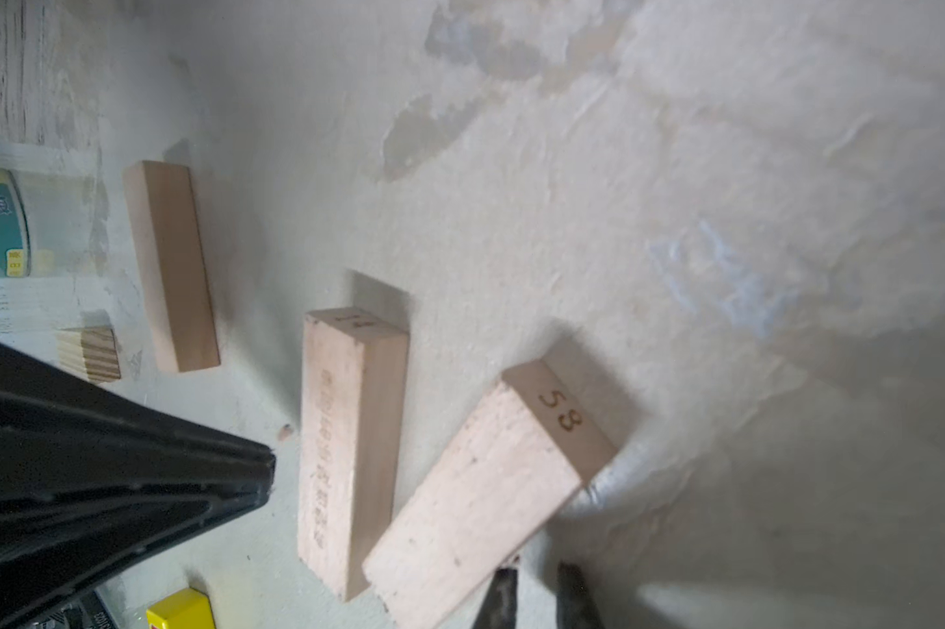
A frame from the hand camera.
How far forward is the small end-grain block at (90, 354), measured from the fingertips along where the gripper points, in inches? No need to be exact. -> 6
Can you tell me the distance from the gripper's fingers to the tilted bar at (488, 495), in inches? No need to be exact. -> 1
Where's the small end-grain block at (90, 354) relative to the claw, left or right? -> left
